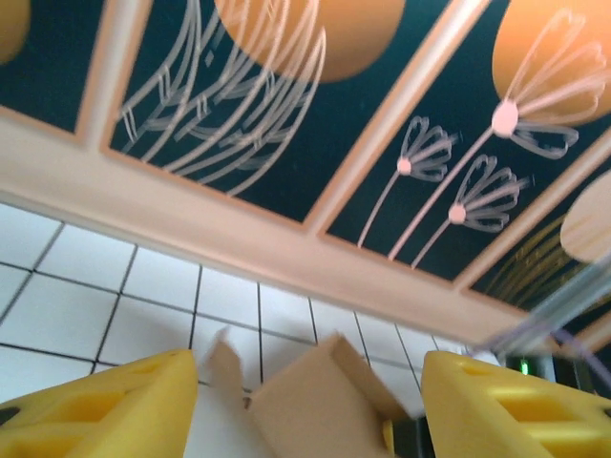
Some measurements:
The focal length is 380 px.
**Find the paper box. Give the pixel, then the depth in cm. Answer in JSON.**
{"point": [320, 410], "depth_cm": 47.5}

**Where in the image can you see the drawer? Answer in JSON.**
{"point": null}

